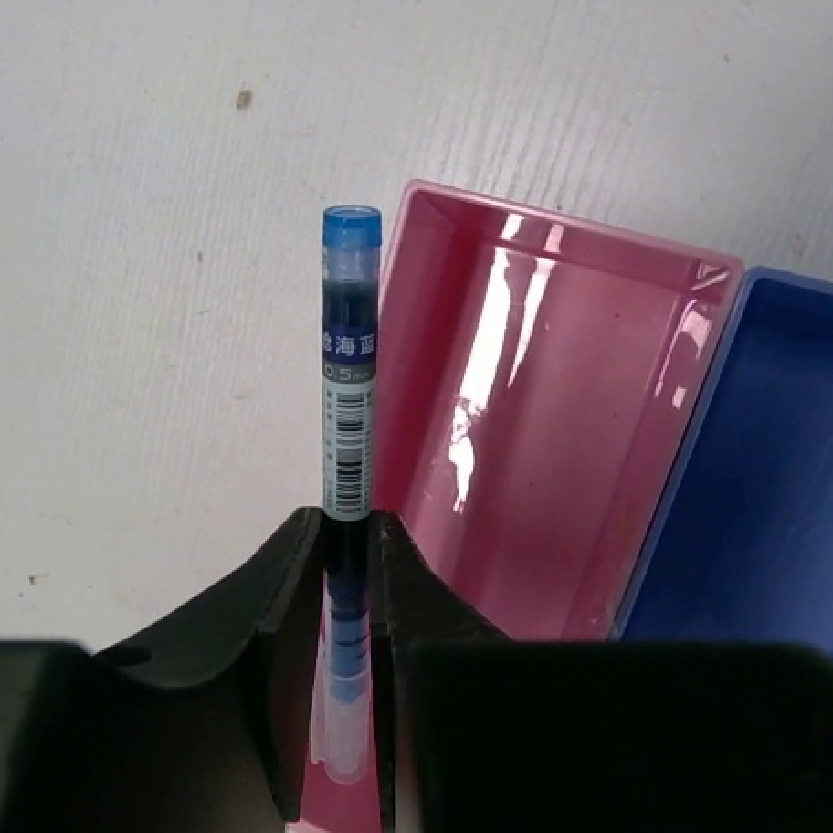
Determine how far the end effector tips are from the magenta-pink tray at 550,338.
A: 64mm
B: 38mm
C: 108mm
C

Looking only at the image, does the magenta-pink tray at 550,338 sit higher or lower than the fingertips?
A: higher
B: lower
A

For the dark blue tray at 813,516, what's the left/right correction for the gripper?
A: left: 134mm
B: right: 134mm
B

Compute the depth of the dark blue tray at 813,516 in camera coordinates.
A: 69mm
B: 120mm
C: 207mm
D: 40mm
C

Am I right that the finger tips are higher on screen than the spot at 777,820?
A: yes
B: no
A

